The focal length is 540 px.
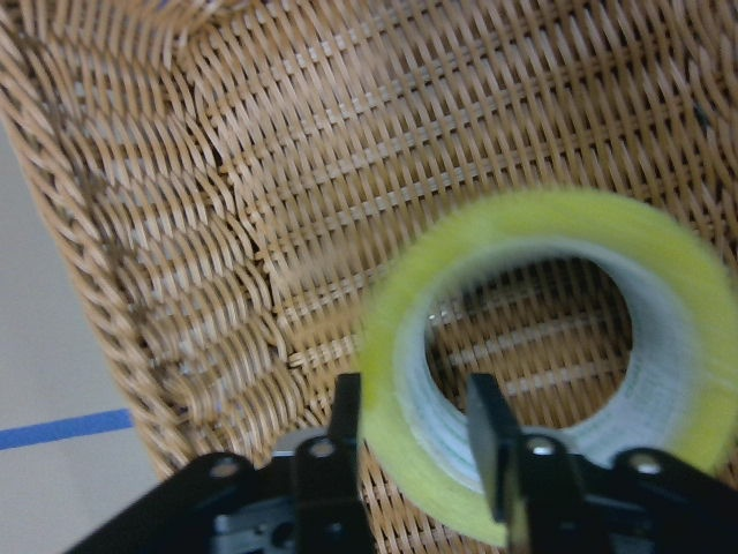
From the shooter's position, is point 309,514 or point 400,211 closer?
point 309,514

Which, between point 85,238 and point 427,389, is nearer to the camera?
point 85,238

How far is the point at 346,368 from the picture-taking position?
22.8 centimetres

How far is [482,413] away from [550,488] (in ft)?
0.136

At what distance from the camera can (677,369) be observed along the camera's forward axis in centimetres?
16.8

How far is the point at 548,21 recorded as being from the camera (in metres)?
0.193

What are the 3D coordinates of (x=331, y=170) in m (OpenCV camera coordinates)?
(-0.019, -0.042, 0.216)

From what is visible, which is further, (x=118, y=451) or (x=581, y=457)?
(x=118, y=451)

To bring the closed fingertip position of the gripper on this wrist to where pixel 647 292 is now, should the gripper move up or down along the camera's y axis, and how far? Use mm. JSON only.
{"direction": "up", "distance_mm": 33}

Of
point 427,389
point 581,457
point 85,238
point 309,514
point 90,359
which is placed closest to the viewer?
point 309,514

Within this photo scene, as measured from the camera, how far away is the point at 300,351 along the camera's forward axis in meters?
0.229

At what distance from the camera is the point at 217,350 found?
20.6 cm

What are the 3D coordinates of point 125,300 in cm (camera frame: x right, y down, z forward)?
(-8.5, 0.9, 18.0)

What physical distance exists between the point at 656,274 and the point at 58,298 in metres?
0.256

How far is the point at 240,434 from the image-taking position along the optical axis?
8.01 inches

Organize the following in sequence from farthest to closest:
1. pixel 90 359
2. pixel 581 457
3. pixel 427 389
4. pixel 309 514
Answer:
pixel 90 359
pixel 427 389
pixel 581 457
pixel 309 514

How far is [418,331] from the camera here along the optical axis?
177 millimetres

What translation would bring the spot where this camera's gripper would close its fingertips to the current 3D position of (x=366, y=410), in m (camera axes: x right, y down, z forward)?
(-0.015, 0.005, 0.013)

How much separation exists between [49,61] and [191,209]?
0.067 meters

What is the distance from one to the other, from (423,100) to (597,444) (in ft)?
0.461

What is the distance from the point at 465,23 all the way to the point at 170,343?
158mm

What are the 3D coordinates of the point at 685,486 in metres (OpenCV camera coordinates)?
(0.056, 0.038, 0.097)

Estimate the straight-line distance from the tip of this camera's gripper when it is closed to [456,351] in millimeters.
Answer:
63

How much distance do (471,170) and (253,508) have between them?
0.148 m

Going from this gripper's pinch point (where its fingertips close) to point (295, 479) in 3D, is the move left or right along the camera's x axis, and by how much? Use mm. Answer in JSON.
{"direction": "left", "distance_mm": 27}

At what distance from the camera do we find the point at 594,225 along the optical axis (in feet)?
0.503

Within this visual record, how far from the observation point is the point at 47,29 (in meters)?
0.180
